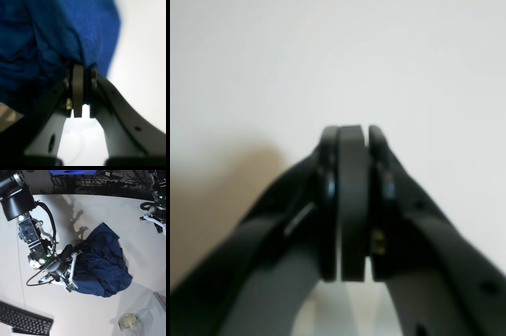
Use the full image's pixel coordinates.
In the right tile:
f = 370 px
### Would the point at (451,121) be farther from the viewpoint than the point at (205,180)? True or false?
False.

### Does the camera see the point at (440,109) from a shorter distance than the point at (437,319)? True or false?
False.

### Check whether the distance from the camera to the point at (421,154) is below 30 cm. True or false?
True.

